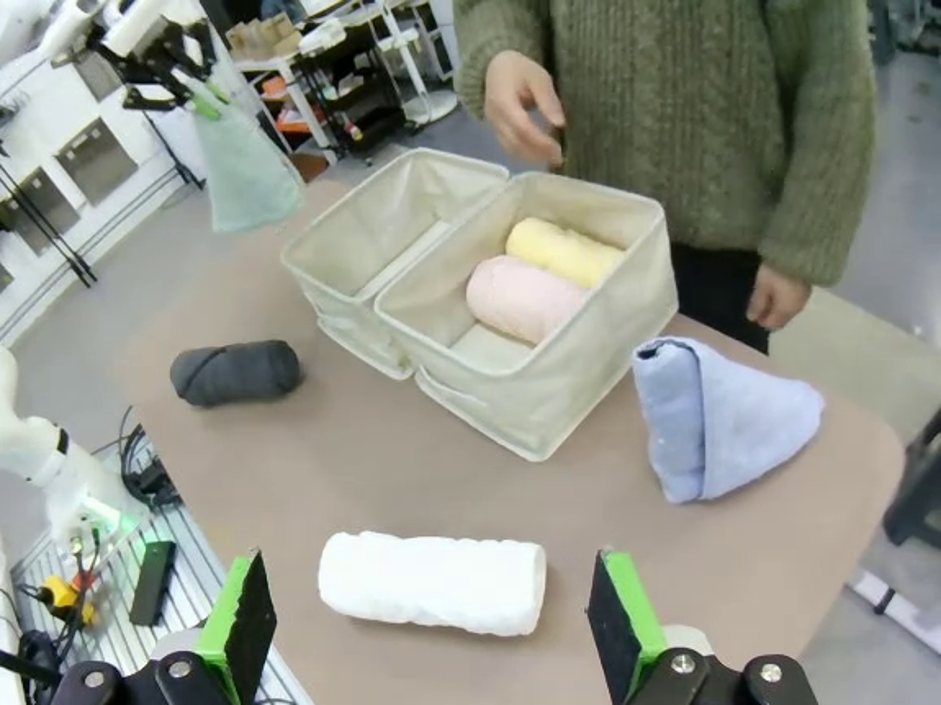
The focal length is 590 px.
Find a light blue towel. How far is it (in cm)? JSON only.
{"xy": [729, 421], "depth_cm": 44.8}
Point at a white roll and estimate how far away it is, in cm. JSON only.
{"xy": [480, 588], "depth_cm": 47.6}
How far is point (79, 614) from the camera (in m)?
0.871
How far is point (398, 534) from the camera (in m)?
0.627
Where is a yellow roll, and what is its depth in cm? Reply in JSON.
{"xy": [545, 246], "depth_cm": 69.1}
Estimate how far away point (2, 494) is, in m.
2.567
